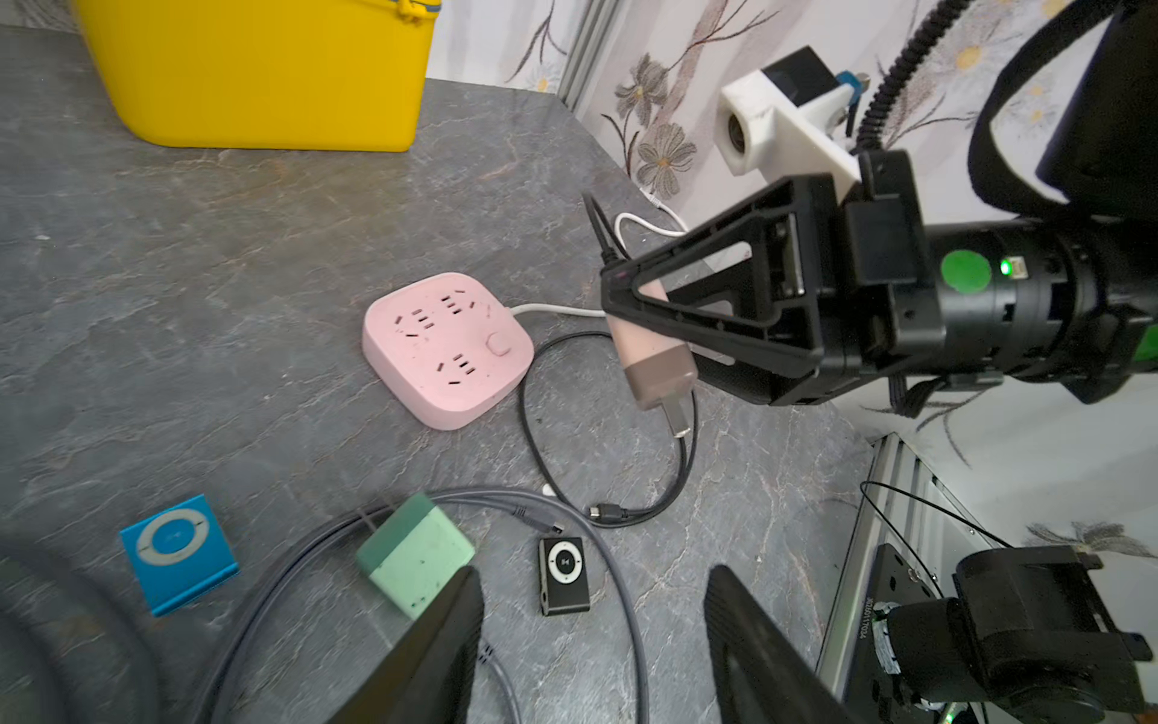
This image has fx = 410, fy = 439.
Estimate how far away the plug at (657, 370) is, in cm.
15.2
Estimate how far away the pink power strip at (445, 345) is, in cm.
27.8
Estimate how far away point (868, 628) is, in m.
0.345
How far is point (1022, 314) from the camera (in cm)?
13.2
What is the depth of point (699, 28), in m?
0.600
